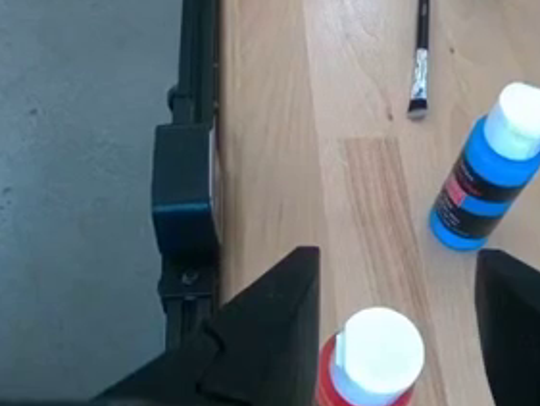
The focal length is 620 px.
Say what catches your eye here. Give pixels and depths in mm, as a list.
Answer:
- red bottle (366, 380): 185 mm

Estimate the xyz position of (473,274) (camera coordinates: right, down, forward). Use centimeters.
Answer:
(10.5, 3.7, 31.4)

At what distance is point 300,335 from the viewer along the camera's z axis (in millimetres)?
84

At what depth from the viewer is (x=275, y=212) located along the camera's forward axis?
1.076 ft

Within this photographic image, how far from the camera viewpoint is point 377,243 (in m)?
0.32

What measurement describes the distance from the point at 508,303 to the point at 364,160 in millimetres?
265

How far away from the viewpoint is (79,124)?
1.33m

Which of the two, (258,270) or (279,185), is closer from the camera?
(258,270)

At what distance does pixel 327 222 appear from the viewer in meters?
0.33

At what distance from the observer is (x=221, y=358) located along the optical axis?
69 millimetres

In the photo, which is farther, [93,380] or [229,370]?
[93,380]

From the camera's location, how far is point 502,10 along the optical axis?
16.55 inches

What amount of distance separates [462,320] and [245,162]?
0.14 metres

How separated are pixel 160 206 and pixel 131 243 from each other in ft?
3.15

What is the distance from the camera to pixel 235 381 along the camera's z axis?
0.211ft

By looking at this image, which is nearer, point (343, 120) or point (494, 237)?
point (494, 237)

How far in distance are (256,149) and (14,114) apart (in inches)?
44.27

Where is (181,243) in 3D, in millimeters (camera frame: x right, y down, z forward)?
(-38, 17, 286)
